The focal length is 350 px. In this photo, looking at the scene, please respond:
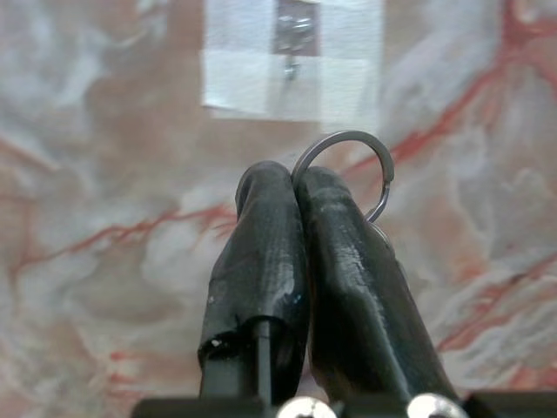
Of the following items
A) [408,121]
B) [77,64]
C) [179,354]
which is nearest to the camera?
[77,64]

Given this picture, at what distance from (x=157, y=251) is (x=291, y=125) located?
116 millimetres

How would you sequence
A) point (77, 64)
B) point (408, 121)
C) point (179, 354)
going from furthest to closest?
point (179, 354) → point (408, 121) → point (77, 64)

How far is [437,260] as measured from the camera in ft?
0.825

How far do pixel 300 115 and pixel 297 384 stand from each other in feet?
0.512

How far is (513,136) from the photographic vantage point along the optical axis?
21.8cm

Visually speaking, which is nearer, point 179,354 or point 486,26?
point 486,26

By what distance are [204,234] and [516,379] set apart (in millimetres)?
319

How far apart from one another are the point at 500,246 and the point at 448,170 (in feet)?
0.267

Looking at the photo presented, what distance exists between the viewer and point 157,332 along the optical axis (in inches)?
9.81

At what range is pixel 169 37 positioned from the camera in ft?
0.578

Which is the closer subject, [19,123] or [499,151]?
[19,123]

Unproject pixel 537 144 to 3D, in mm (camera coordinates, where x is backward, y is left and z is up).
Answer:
(-223, -170, 36)

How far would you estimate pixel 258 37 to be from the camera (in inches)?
7.11

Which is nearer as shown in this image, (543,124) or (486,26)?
(486,26)

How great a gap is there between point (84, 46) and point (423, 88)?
0.598ft

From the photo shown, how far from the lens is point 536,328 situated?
29.3 centimetres

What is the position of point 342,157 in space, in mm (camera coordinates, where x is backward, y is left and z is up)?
(-212, -41, 27)

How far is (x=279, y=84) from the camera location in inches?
7.52

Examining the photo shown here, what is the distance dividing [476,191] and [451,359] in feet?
0.516

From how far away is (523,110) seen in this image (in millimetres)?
212

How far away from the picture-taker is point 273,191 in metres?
0.081

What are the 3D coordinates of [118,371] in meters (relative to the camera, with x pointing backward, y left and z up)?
(-0.260, 0.117, -0.128)
